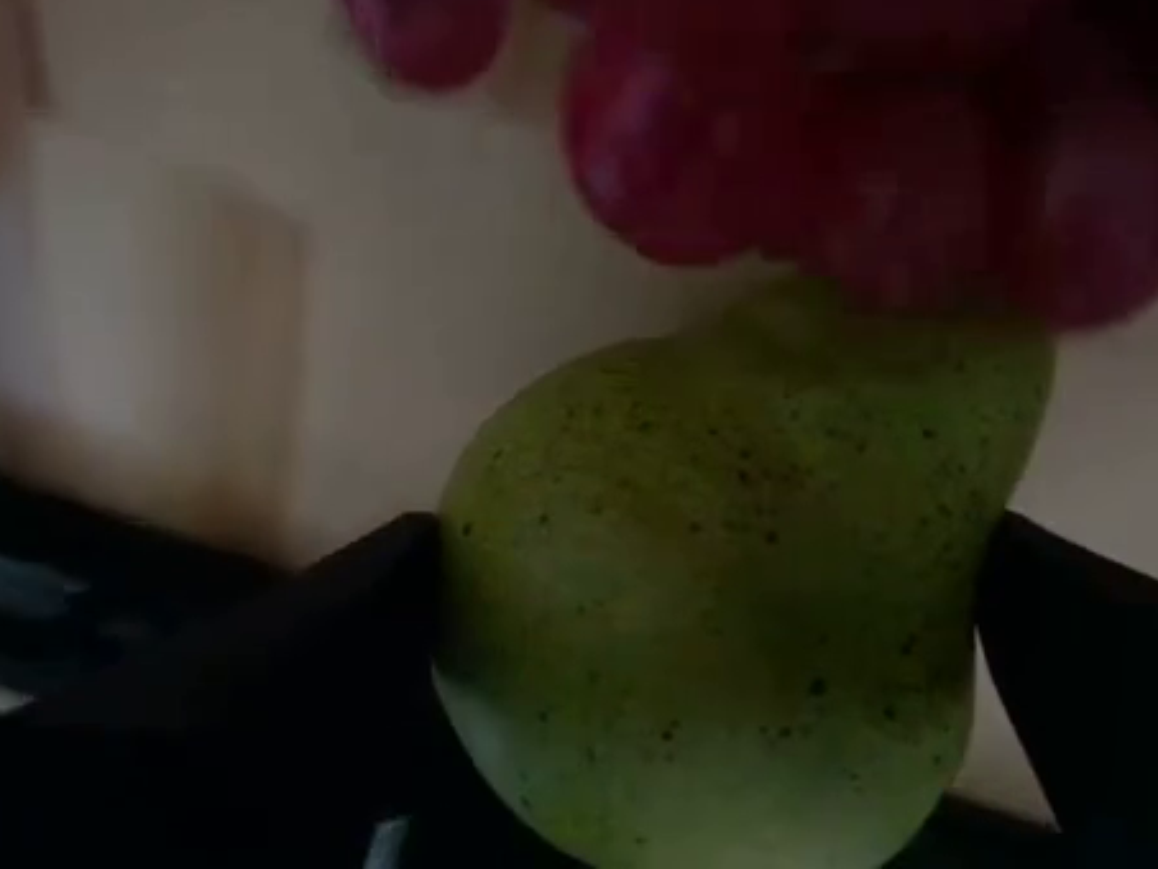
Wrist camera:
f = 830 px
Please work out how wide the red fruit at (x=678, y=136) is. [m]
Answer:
0.020 m
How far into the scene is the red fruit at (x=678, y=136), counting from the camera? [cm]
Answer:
7.1 cm
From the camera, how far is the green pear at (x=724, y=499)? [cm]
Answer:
8.8 cm
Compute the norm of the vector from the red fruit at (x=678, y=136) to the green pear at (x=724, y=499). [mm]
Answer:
37 mm
